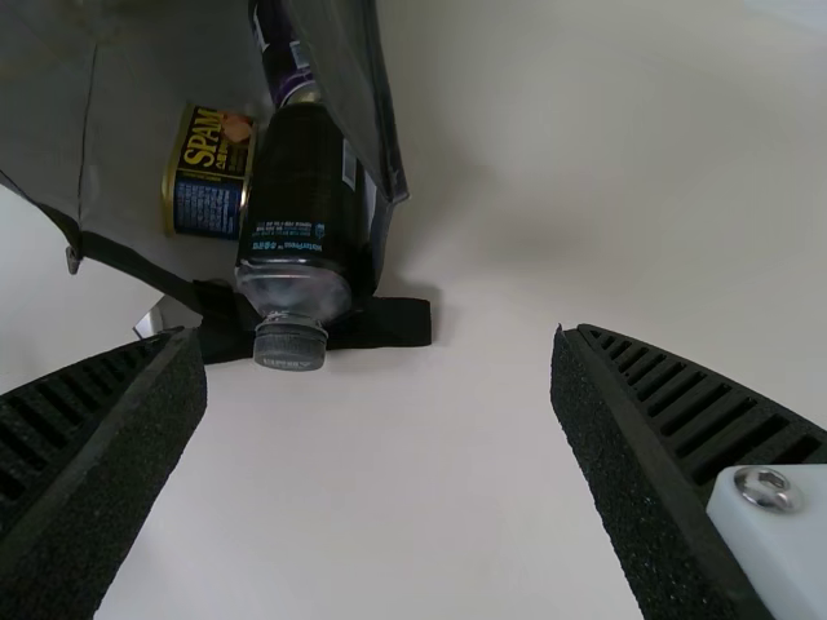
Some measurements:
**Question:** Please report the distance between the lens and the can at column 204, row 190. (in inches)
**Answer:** Close to 12.2 inches.

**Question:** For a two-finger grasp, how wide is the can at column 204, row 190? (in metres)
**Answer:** 0.048 metres wide.

